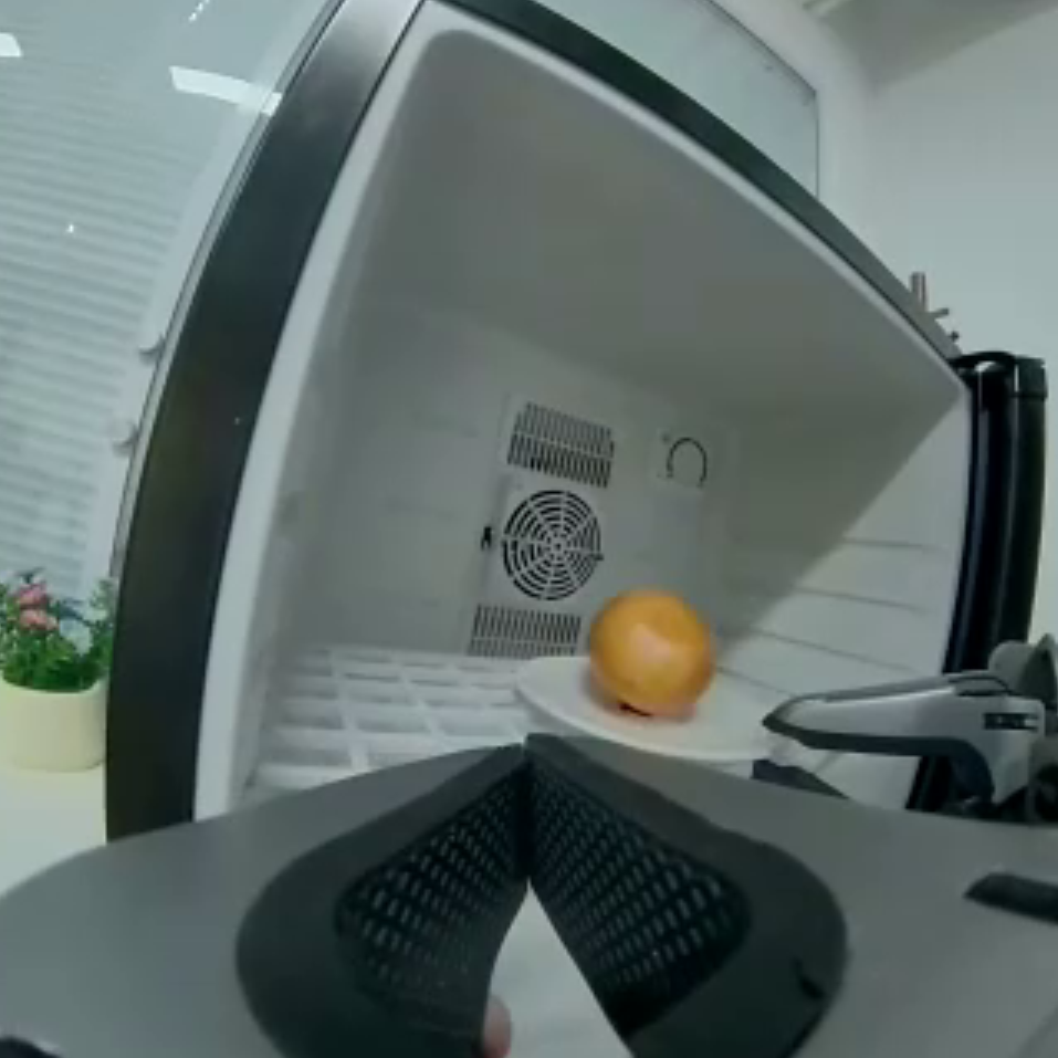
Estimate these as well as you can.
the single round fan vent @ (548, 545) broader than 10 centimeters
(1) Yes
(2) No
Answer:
(2) No
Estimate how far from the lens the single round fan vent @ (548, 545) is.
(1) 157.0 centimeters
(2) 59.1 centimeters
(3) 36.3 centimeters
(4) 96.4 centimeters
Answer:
(3) 36.3 centimeters
